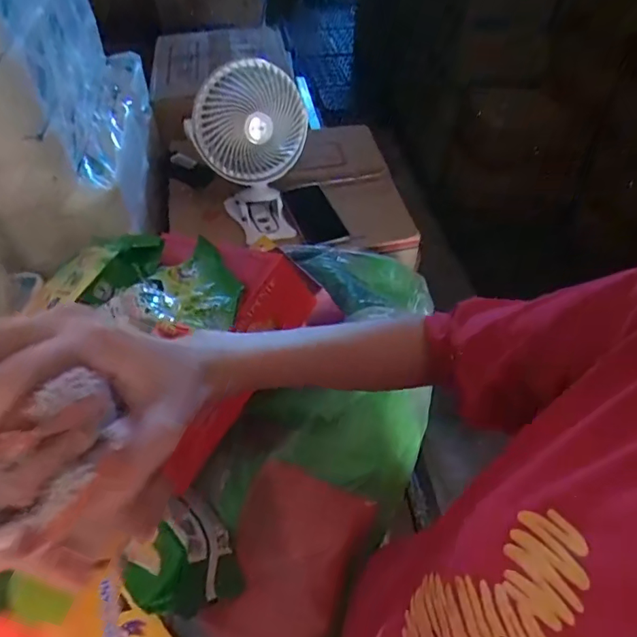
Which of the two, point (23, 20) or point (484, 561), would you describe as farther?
point (23, 20)

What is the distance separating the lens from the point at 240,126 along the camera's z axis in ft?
2.314

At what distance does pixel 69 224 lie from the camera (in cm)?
63.3

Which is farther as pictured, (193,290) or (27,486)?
(193,290)

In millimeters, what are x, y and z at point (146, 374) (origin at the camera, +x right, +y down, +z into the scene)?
(-76, 25, 215)

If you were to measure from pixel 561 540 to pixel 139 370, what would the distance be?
0.205 m

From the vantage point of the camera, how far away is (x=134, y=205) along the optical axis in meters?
0.709

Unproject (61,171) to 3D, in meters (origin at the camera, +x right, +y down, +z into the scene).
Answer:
(-0.313, -0.179, 0.593)

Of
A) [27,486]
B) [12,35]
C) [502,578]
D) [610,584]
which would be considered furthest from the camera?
[12,35]

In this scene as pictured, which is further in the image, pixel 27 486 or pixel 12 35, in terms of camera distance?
pixel 12 35

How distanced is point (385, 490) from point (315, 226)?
0.494 metres

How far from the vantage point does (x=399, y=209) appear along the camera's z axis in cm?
92.5

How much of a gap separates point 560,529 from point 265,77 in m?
0.652

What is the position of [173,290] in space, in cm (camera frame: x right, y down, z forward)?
(-15.4, -2.9, 52.1)

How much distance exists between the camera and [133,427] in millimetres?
199

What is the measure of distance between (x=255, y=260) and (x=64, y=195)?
0.899ft

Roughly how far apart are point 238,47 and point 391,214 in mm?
466

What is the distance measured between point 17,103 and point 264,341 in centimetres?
42.9

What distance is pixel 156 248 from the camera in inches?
23.47

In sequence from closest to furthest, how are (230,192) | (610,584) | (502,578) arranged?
(610,584) < (502,578) < (230,192)

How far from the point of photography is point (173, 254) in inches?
26.85

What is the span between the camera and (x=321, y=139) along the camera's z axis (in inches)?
38.63

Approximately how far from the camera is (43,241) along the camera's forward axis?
63.3cm
